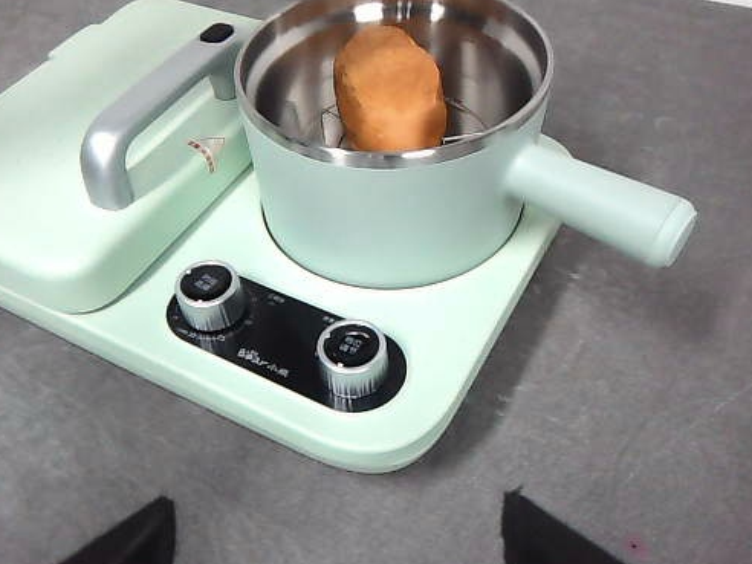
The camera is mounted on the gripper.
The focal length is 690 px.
Looking down the gripper's axis, the fingertips are behind the steamer by 22.5cm.
Relative to where the jaws point in the wrist view, the orange-brown potato is 7.1cm up.
To line up on the steamer, the camera view shows the gripper should go up.
The left/right displacement of the orange-brown potato relative to the tool tip is 2.8cm right.
The side of the gripper that the steamer is on is the right.
